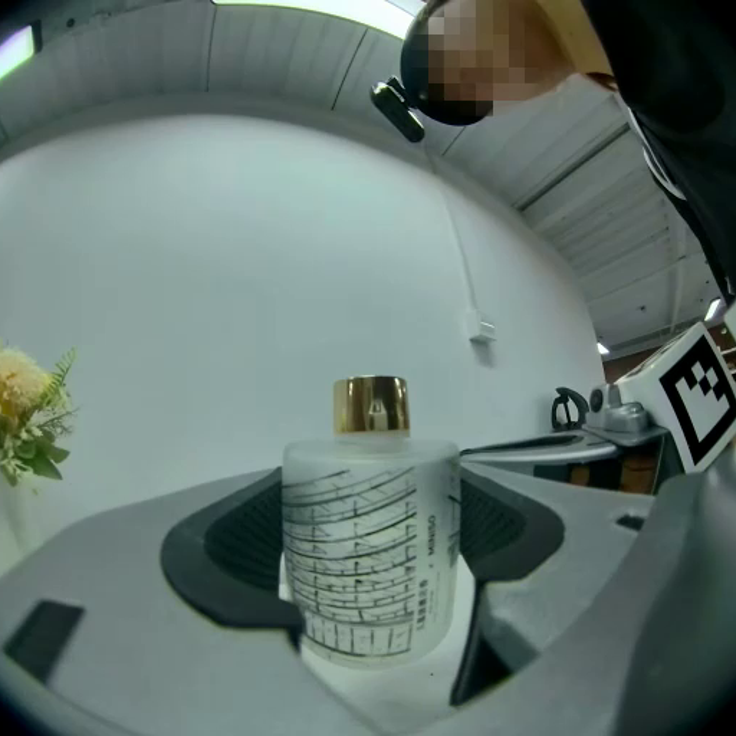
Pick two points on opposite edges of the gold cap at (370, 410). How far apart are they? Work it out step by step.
Actual size ≈ 2.0 cm
Edges: (370, 375), (371, 431)
Apparent size = √((371 − 370)² + (431 − 375)²) = 56 px
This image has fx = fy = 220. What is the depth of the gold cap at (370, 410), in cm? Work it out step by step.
Distance = focal length × actual size / apparent size = 220 × 2.0 / 56 = 7.9 cm
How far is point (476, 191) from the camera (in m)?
0.801
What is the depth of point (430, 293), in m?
0.538
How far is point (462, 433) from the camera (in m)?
0.500
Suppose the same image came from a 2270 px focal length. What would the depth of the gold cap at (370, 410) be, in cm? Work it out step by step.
Distance = focal length × actual size / apparent size = 2270 × 2.0 / 56 = 81.1 cm
